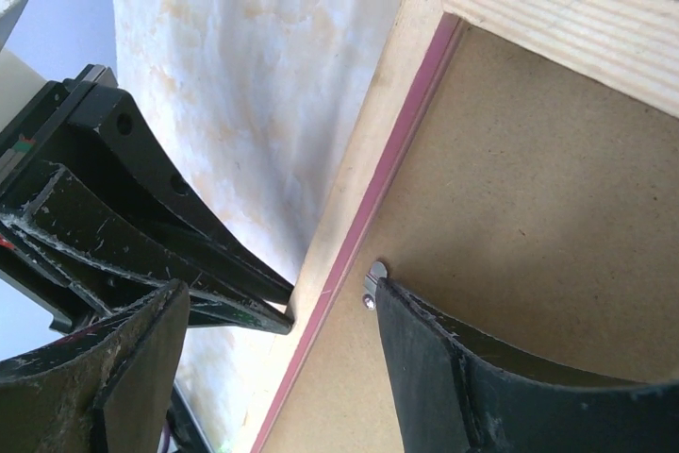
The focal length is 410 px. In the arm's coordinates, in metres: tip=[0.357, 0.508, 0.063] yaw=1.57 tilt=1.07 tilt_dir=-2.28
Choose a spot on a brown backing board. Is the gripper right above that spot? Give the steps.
Brown backing board: at (530, 228)
Spot straight below the gripper: (329, 272)
Error right in the image ≈ 0.068 m
Error up in the image ≈ 0.032 m
Image right, in the arm's axes = (cos(yaw), sin(yaw)) = (cos(1.57), sin(1.57)) = (0.001, 1.000)
Image up, in the arm's axes = (-sin(yaw), cos(yaw)) = (-1.000, 0.001)
Move = error right * image right + error up * image up = 0.068 * (0.001, 1.000) + 0.032 * (-1.000, 0.001) = (-0.032, 0.068) m
Target = tip + move = (0.357, 0.508) + (-0.032, 0.068) = (0.325, 0.576) m
Length of the move = sqrt((-0.032)^2 + 0.068^2) = 0.075 m
Lined up (within 0.02 m)? 0.075 >= 0.02, so no
